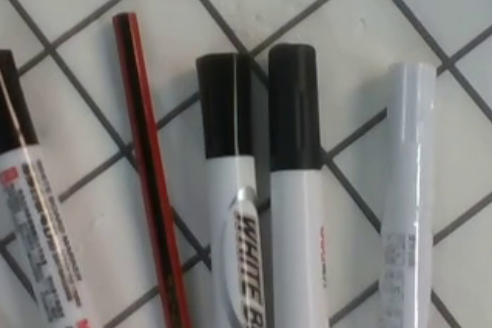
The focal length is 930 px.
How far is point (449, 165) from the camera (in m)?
0.281
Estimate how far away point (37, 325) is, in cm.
28.0
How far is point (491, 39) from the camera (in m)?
0.285
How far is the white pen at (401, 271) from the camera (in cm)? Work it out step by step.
Actual size ≈ 1.3 cm
Edge pixels: (383, 271), (429, 272)
Apparent size = √((429 − 383)² + (272 − 271)²) = 46 px
Distance from the camera = focal length × actual size ÷ apparent size = 930 × 1.3 ÷ 46 = 26.3 cm
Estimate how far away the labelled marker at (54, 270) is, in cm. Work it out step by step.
Actual size ≈ 1.3 cm
Edge pixels: (32, 278), (78, 263)
Apparent size = √((78 − 32)² + (278 − 263)²) = 48 px
Distance from the camera = focal length × actual size ÷ apparent size = 930 × 1.3 ÷ 48 = 25.2 cm
